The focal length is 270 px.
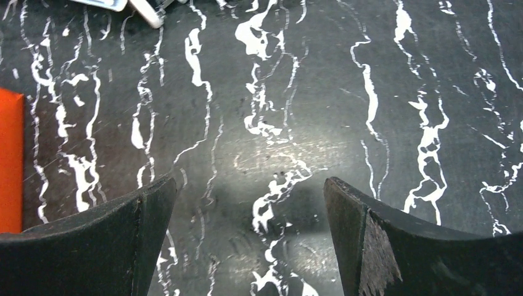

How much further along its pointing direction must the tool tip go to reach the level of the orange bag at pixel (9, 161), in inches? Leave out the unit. 2.2
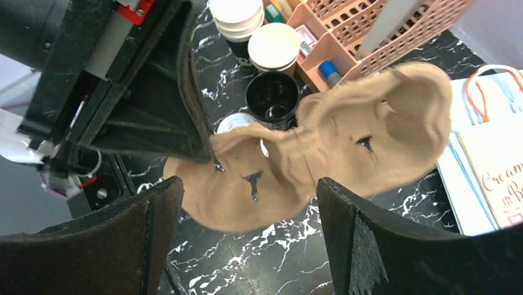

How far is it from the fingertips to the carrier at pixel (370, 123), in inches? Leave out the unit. 4.7
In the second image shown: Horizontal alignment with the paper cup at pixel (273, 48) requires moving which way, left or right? right
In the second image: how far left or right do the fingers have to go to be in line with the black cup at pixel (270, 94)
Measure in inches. 1.1 to the right
